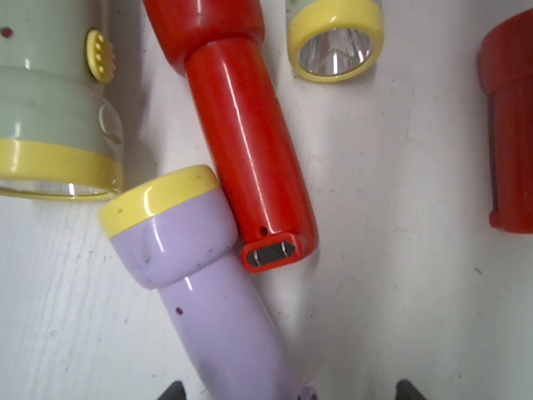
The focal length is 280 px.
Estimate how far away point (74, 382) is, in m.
0.125
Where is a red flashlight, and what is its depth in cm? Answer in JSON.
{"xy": [528, 47], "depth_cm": 15.8}
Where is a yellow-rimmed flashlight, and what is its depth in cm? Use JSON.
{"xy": [335, 15], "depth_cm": 11.9}
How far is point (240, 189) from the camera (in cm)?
11.8
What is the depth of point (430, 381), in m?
0.185
